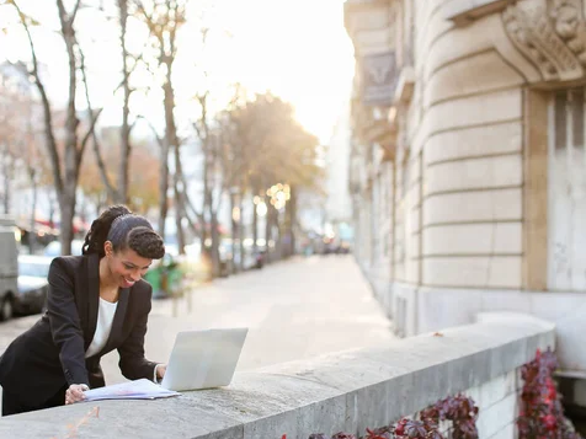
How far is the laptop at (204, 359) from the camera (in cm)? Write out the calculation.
Opposite edges: (161, 385), (247, 328)
Actual size ~ 46.1 cm
Apparent size = sqrt((247 - 161)**2 + (385 - 328)**2) = 103 px
Focal length ~ 890 px
Depth = focal length * actual size / apparent size = 890 * 46.1 / 103 = 398.3 cm
